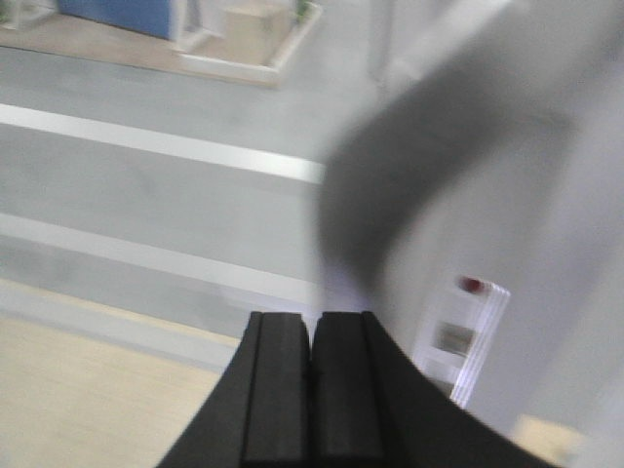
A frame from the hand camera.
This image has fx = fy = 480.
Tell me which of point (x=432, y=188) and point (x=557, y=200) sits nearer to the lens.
Point (x=432, y=188) is closer to the camera.

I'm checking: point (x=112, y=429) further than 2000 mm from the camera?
No

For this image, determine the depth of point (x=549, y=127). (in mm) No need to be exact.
179 mm.

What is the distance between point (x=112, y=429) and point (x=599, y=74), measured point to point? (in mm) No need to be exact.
Close to 1153 mm.

